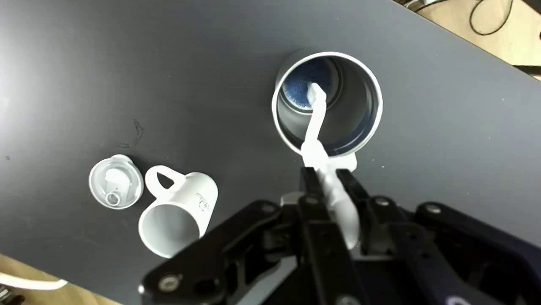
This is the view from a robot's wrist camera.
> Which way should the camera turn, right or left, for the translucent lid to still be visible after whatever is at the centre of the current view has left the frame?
Left.
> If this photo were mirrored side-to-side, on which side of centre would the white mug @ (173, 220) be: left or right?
Right.
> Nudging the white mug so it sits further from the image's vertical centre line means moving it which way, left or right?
Left.
